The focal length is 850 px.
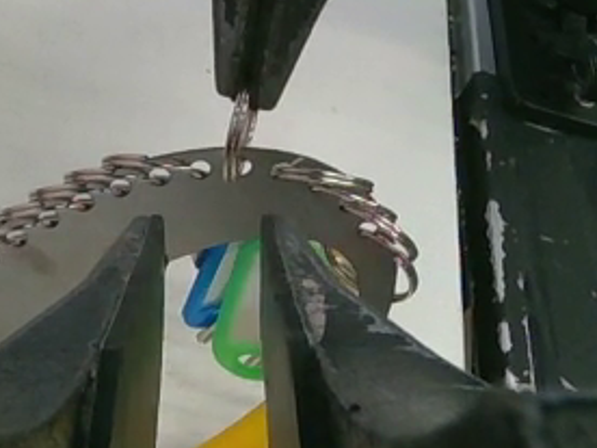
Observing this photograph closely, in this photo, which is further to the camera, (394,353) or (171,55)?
(171,55)

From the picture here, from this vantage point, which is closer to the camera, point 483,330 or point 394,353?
point 394,353

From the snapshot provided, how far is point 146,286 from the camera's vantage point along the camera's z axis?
111 mm

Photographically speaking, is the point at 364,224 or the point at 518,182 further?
the point at 518,182

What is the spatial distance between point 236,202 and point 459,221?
189 millimetres

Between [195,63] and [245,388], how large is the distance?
0.14m

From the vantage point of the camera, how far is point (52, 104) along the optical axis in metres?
0.30

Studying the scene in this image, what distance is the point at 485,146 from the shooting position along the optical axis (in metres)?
0.35

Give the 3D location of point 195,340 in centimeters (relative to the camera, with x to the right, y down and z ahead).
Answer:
(-3.2, 3.5, 26.4)

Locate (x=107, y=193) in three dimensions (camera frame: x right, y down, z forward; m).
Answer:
(-0.035, -0.006, 0.154)

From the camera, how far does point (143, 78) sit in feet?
1.06

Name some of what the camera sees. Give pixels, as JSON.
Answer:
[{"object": "keyring", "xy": [14, 256]}]

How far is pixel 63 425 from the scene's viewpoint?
61mm

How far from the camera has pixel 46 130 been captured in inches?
11.59

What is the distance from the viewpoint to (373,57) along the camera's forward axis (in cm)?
37.4

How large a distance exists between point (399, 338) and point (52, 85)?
0.809 ft

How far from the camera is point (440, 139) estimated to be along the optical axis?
1.162 ft

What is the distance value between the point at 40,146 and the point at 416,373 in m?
0.24
